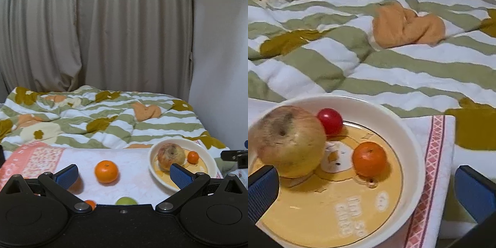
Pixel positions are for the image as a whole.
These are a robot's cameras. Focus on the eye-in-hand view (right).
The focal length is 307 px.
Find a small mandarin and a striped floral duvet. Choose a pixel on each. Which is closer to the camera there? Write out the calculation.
Small mandarin: at (369, 159), depth ≈ 30.1 cm
Striped floral duvet: at (344, 38), depth ≈ 79.7 cm
Depths: 30.1 < 79.7
Answer: small mandarin
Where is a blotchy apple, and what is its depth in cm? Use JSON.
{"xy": [290, 142], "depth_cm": 27.5}
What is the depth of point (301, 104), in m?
0.360
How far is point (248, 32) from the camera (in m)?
0.885
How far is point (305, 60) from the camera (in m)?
0.716
